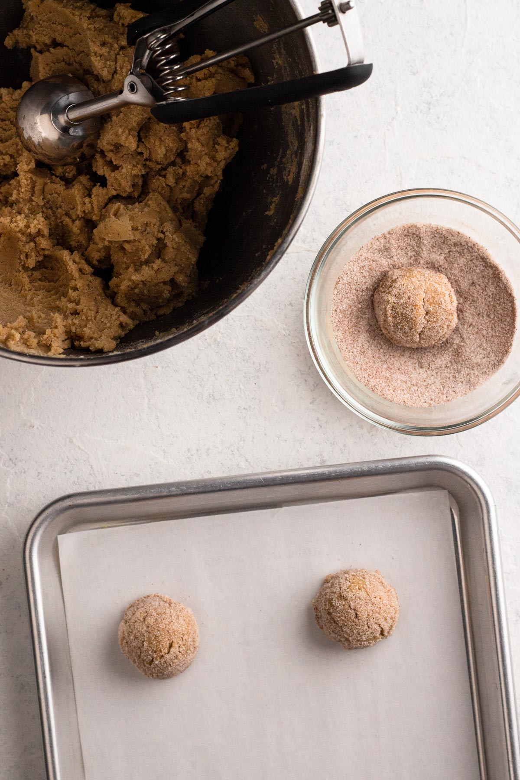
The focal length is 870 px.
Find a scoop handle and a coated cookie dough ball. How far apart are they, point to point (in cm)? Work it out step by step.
Scoop handle: pixel (263, 95), depth ~ 35.4 cm
Coated cookie dough ball: pixel (356, 608), depth ~ 46.0 cm
Gap in the image plane ~ 24.2 cm
Depth gap = 46.0 - 35.4 = 10.6 cm
Distance = sqrt(gap in the image plane**2 + depth gap**2) = sqrt(24.2**2 + 10.6**2) = 26.4 cm
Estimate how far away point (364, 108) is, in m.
0.484
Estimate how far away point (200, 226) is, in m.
0.438
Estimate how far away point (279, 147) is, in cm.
40.9
